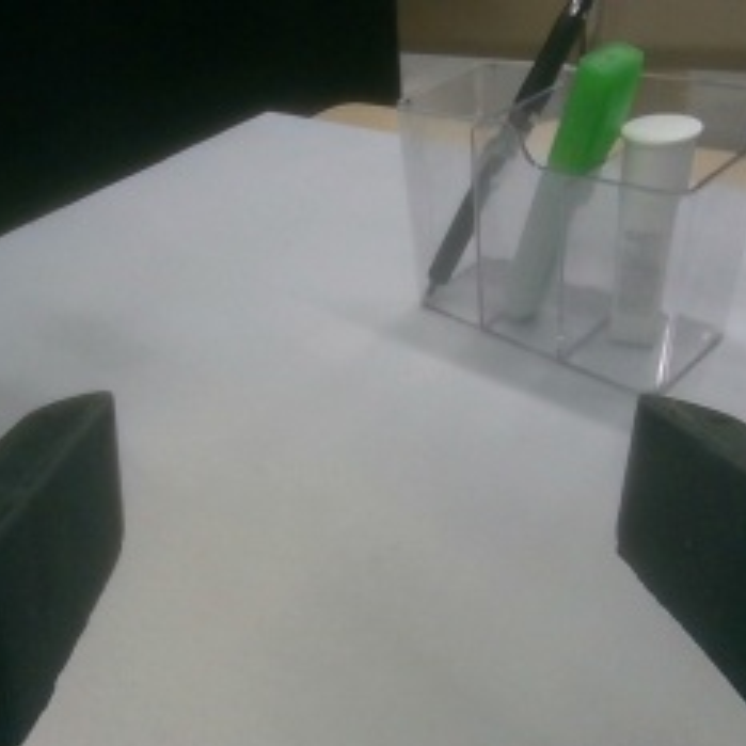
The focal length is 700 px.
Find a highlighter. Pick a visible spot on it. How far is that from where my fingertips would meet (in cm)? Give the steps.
Where the fingertips would meet: pixel (361, 425), depth ≈ 11.2 cm
Highlighter: pixel (603, 94), depth ≈ 23.7 cm
Ahead = object depth − fingertip depth = 23.7 − 11.2 = 12.5 cm
Right of the fingertips ≈ 9.3 cm
Down from the fingertips ≈ -10.6 cm
Distance = √(ahead² + right² + down²) = √(12.5² + 9.3² + (-10.6)²) = 18.8 cm
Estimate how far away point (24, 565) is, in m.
0.07
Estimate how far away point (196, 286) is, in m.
0.41
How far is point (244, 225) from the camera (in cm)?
47.0
